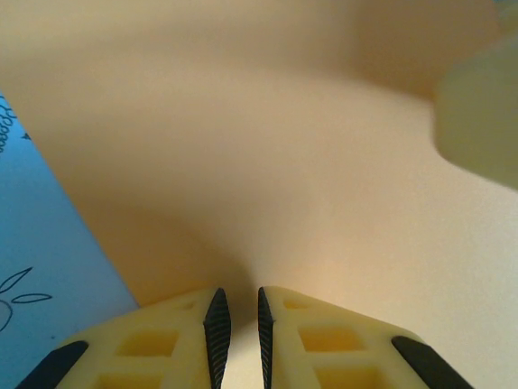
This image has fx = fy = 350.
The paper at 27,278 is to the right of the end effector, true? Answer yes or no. No.
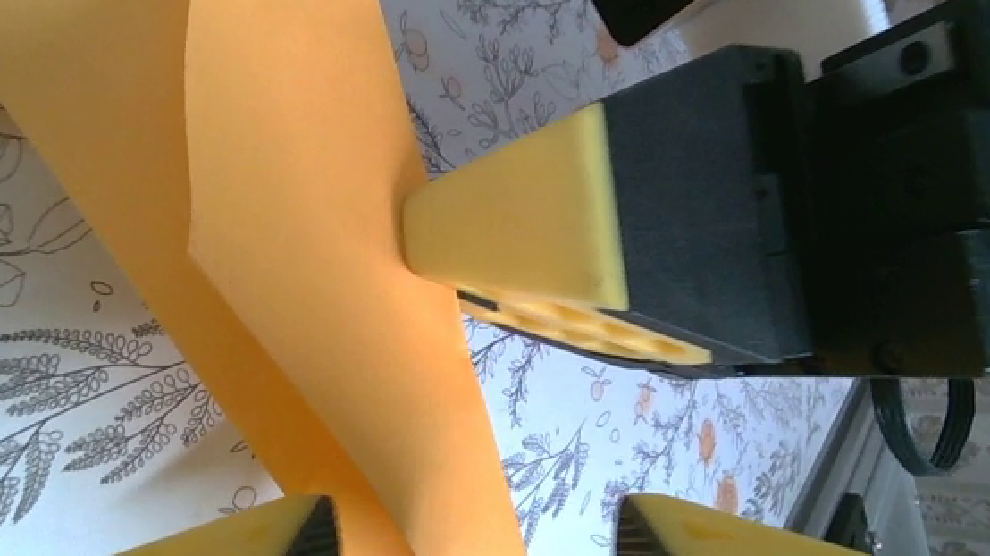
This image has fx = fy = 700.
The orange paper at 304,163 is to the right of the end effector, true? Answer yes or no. No.
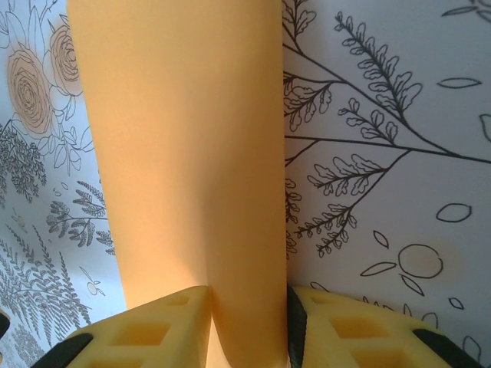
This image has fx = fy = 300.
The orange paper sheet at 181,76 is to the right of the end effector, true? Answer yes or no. No.
